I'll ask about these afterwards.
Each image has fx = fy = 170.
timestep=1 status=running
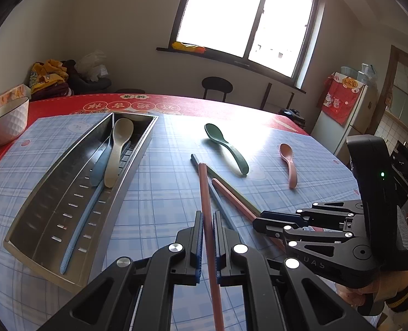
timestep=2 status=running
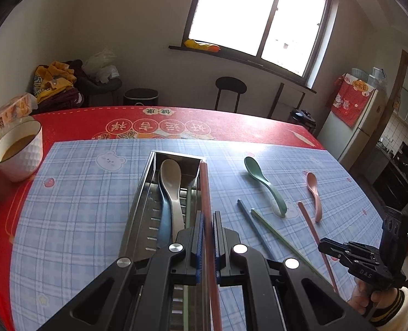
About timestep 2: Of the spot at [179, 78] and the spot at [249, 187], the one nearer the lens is the spot at [249, 187].
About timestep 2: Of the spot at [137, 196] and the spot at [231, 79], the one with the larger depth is the spot at [231, 79].
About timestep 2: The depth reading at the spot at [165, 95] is 116.8 cm.
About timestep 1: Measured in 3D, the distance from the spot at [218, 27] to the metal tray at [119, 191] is 155.0 cm.
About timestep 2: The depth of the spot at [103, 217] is 20.7 cm.
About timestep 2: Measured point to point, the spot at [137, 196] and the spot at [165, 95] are 113.5 cm apart.
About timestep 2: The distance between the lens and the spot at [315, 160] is 50.5 cm.
